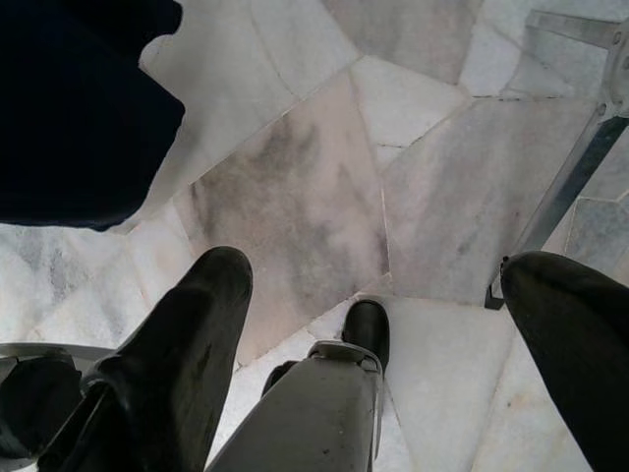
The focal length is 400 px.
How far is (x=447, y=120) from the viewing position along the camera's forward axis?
0.61m

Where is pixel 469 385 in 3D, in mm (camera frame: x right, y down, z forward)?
(233, 235, 599)

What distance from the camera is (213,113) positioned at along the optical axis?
0.68 meters

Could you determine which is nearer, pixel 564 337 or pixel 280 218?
pixel 564 337

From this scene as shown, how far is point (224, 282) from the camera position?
85 millimetres

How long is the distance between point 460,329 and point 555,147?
305 millimetres

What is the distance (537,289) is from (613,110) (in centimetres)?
30.2

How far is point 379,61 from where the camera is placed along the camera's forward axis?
63.1cm

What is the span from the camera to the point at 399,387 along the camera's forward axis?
617mm

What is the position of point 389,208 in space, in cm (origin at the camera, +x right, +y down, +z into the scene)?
(11.7, -3.5, 62.5)

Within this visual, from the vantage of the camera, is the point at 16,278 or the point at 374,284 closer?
the point at 374,284

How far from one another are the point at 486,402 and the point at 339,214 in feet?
1.18

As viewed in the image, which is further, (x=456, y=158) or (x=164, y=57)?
(x=164, y=57)

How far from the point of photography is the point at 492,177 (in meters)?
0.60

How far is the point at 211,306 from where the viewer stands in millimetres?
74

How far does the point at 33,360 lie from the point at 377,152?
0.51 meters

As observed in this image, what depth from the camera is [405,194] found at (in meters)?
0.62
